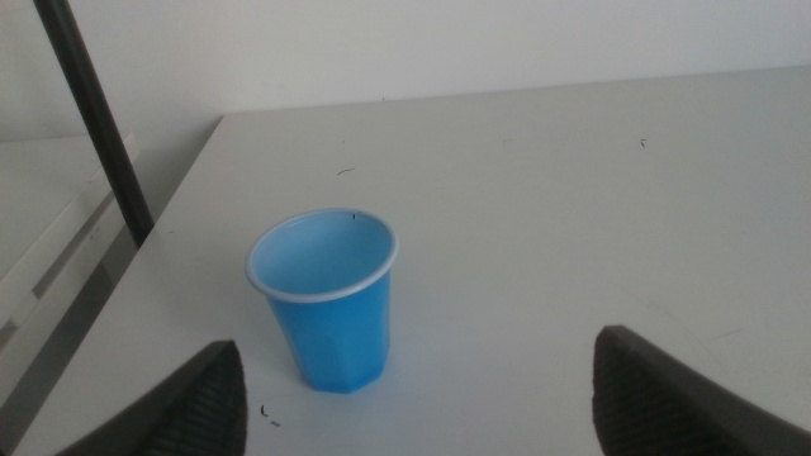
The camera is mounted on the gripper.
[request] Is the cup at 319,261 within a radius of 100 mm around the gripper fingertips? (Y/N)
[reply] N
